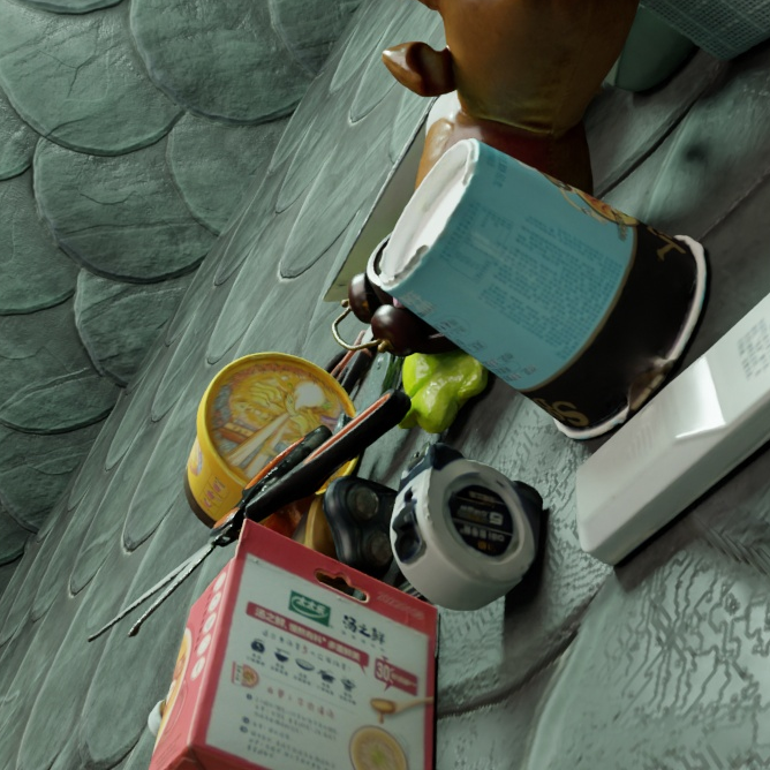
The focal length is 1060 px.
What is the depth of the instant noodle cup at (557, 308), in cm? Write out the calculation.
Edge pixels: (413, 193), (675, 368)
Actual size ~ 14.5 cm
Size in the image = sqrt((675 - 413)**2 + (368 - 193)**2) = 315 px
Depth = focal length * actual size / size in the image = 1060 * 14.5 / 315 = 48.8 cm
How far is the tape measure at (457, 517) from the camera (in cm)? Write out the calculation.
Edge pixels: (398, 489), (537, 559)
Actual size ~ 7.0 cm
Size in the image = sqrt((537 - 398)**2 + (559 - 489)**2) = 156 px
Depth = focal length * actual size / size in the image = 1060 * 7.0 / 156 = 47.6 cm
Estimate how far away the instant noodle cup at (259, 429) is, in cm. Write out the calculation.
Edge pixels: (186, 500), (337, 380)
Actual size ~ 14.4 cm
Size in the image = sqrt((337 - 186)**2 + (500 - 380)**2) = 193 px
Depth = focal length * actual size / size in the image = 1060 * 14.4 / 193 = 79.1 cm
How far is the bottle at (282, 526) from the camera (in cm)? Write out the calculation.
Edge pixels: (316, 501), (147, 721)
Actual size ~ 18.5 cm
Size in the image = sqrt((316 - 147)**2 + (721 - 501)**2) = 277 px
Depth = focal length * actual size / size in the image = 1060 * 18.5 / 277 = 70.8 cm
